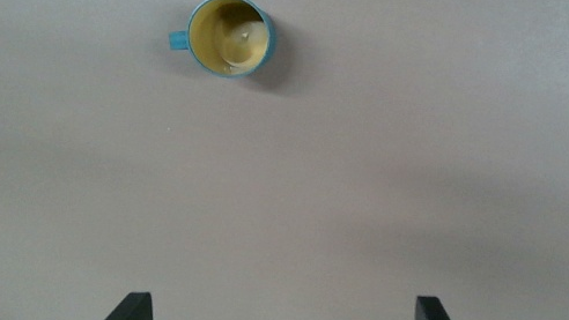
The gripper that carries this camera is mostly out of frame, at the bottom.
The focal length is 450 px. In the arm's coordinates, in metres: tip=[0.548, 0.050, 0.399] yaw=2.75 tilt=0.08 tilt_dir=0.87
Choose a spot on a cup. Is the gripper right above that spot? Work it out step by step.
Cup: at (228, 36)
Where the gripper would land: (313, 130)
Gap right in the image ≈ -0.099 m
Gap up in the image ≈ 0.115 m
Image right, in the arm's axes = (cos(yaw), sin(yaw)) = (cos(2.75), sin(2.75)) = (-0.924, 0.382)
Image up, in the arm's axes = (-sin(yaw), cos(yaw)) = (-0.382, -0.924)
Move = gap right × image right + gap up × image up = -0.099 × (-0.924, 0.382) + 0.115 × (-0.382, -0.924) = (0.048, -0.144) m
Target = tip + move = (0.548, 0.050) + (0.048, -0.144) = (0.596, -0.094) m
Distance to move = √(0.048² + (-0.144)²) = 0.152 m
Lined up (within 0.02 m)? 0.152 ≥ 0.02, so no
